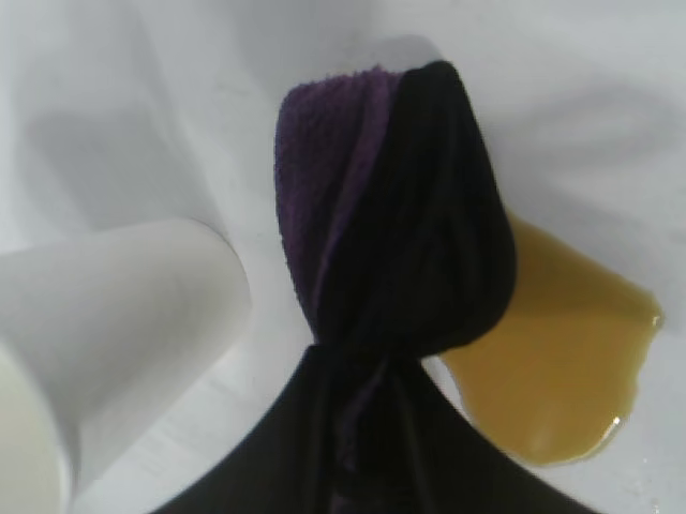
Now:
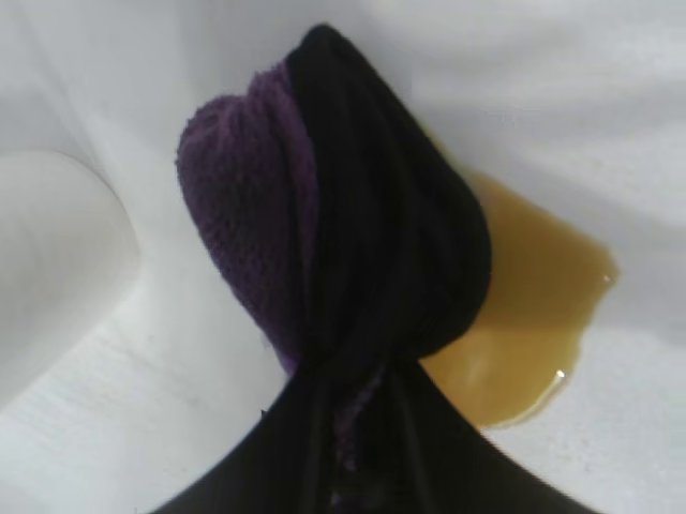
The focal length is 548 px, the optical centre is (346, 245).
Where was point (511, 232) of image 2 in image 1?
[568, 283]
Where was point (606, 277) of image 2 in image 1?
[654, 321]
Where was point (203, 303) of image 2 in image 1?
[300, 348]
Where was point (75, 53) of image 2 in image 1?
[211, 146]
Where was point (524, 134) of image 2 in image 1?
[575, 201]
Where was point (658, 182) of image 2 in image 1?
out of view
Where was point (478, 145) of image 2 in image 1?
[536, 210]
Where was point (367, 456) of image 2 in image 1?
moved
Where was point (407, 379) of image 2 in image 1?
on the gripper
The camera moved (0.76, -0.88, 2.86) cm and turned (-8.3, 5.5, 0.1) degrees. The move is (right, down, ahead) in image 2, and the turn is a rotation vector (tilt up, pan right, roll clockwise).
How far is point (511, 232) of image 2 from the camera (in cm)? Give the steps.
In image 1: (568, 283)
Lens distortion: small
Corrected for the turn = (568, 283) rotated by (8.3, -5.5, -0.1) degrees = (509, 203)
Parallax in y = 203 - 232 = -29 px
Pixels from centre = 203 - 245 = -42 px
Depth = (focal length * move down - pixels from centre * move ahead) / parallax = (548 * (-0.88) - (-42) * 2.86) / (-29) = (-482.24 - (-120.12)) / (-29) = -362.12 / (-29) = 12.5 cm
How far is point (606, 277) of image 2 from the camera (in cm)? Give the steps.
In image 1: (654, 321)
Lens distortion: small
Corrected for the turn = (654, 321) rotated by (8.3, -5.5, -0.1) degrees = (586, 239)
Parallax in y = 239 - 277 = -38 px
Pixels from centre = 239 - 245 = -6 px
Depth = (focal length * move down - pixels from centre * move ahead) / parallax = (548 * (-0.88) - (-6) * 2.86) / (-38) = (-482.24 - (-17.16)) / (-38) = -465.08 / (-38) = 12.2 cm
